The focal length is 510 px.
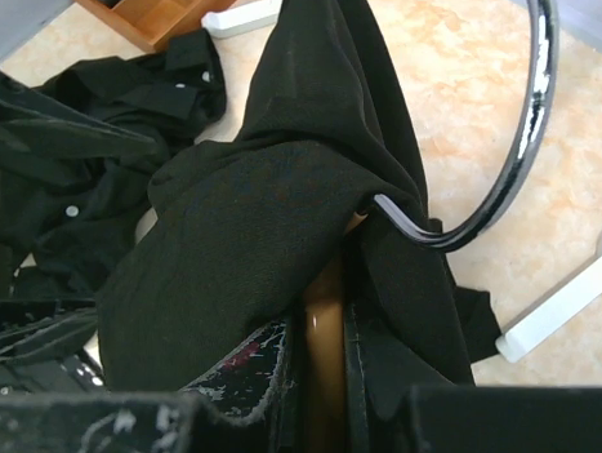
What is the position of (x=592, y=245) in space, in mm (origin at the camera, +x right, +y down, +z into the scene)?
(335, 22, 553)

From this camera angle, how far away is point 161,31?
0.716 meters

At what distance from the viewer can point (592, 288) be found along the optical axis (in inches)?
20.49

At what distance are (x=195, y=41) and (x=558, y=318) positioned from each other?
0.547 metres

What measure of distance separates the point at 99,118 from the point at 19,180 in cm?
13.2

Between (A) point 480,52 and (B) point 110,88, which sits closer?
(B) point 110,88

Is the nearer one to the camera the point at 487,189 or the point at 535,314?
the point at 535,314

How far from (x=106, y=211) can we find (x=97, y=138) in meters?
0.280

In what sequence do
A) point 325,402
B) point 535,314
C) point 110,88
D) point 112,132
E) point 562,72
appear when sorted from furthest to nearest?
1. point 562,72
2. point 110,88
3. point 535,314
4. point 112,132
5. point 325,402

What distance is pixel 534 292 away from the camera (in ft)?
1.792

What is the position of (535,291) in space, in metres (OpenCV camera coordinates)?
(0.263, 0.072, 0.547)

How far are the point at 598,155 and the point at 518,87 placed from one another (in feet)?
0.434

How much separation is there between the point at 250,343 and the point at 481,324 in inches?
19.06

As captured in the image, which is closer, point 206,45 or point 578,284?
point 578,284

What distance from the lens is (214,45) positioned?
0.684 metres

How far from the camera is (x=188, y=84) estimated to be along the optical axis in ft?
2.108

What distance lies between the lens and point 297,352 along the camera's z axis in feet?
0.293

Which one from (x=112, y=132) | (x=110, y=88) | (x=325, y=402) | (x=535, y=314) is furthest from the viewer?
(x=110, y=88)

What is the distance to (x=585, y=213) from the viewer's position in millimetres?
566

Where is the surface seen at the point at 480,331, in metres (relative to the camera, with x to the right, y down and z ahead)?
(0.191, 0.111, 0.526)

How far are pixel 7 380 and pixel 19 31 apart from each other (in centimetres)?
50.8

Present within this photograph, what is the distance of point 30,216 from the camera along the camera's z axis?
58.8cm

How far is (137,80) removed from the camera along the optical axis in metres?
0.621
